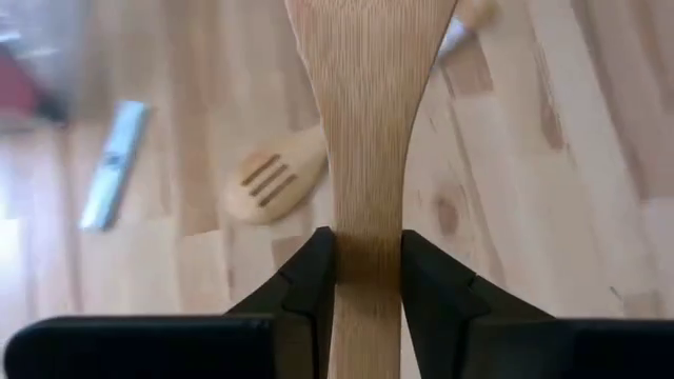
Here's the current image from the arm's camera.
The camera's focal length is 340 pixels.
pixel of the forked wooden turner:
269,190
